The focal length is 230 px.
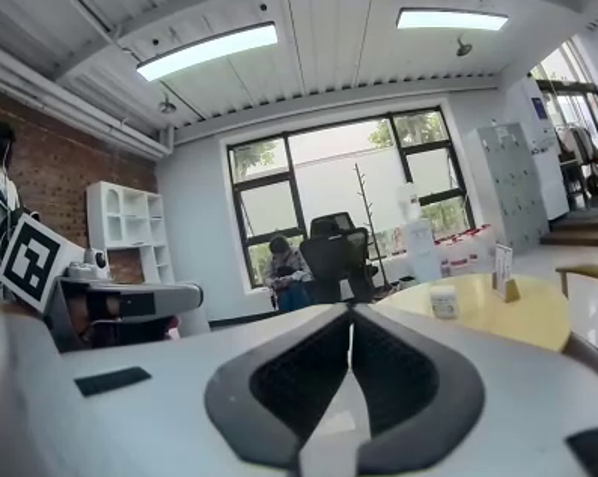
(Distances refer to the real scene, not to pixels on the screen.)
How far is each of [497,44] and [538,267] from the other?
3.039 m

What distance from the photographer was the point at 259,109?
300.3cm

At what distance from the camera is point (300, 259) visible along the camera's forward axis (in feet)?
7.818

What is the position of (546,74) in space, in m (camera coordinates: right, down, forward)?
(5.231, -3.385, 2.230)

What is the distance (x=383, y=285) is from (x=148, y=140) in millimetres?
3632

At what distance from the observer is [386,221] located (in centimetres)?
323.0

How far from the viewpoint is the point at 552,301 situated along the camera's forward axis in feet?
1.127

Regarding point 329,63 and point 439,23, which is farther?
point 329,63

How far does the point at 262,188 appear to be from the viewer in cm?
347.5

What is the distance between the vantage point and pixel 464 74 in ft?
7.901

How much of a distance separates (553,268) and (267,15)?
381.0 cm

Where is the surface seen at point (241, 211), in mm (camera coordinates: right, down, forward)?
(-885, -399, 3525)

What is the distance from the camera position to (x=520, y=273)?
5.924 ft

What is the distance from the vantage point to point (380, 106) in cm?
286.7

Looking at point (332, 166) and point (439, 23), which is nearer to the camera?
point (439, 23)

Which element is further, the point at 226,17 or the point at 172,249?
the point at 172,249

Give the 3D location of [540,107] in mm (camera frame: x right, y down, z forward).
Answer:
(4341, -2252, 2224)

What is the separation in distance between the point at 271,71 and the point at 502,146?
3.253 m

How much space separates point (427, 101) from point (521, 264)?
110.62 inches

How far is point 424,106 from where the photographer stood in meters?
2.945

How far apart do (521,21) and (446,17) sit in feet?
5.161
